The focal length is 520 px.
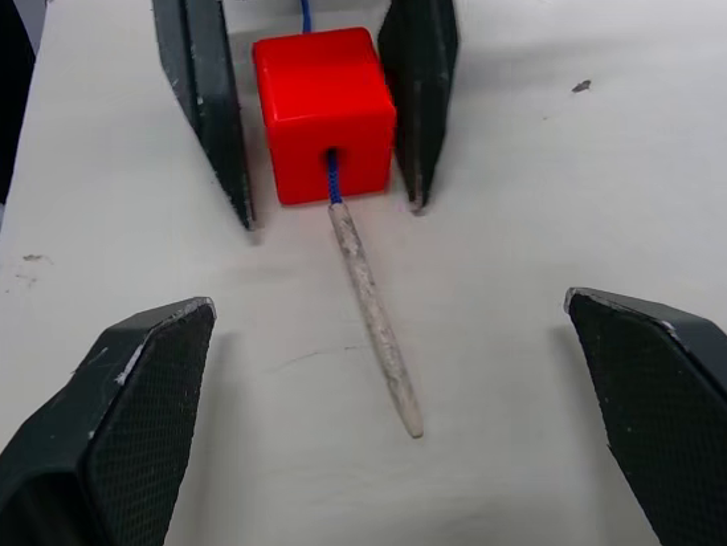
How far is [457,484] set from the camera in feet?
0.33

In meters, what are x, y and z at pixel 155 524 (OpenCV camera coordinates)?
(-0.029, 0.035, 0.071)

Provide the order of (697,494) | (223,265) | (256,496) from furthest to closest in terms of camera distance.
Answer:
(223,265) > (256,496) > (697,494)

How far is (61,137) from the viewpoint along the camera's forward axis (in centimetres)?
14.2

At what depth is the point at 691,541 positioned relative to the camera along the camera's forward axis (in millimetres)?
69

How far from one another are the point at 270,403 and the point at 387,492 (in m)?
0.03

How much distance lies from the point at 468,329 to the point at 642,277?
0.04m

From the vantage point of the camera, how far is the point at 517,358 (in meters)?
0.11

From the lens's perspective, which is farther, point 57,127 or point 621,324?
point 57,127

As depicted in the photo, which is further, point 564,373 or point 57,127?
point 57,127

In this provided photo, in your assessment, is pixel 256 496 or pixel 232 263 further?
pixel 232 263

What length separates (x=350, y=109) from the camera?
11.1cm

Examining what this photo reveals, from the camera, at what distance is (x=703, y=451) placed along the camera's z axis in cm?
6.6

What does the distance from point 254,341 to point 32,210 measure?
0.229 feet

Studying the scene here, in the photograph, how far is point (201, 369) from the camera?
3.67 inches

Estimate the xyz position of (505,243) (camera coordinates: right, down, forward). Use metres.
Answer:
(0.035, -0.007, 0.129)

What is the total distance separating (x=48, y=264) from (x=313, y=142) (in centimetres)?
7.0

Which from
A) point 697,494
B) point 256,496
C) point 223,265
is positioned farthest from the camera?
point 223,265

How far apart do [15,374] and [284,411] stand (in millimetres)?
58

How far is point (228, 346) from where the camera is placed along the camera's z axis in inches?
4.47

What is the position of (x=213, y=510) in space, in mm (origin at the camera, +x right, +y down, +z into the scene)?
(-28, 45, 96)

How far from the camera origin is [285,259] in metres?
0.13

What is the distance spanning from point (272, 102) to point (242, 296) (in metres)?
0.04
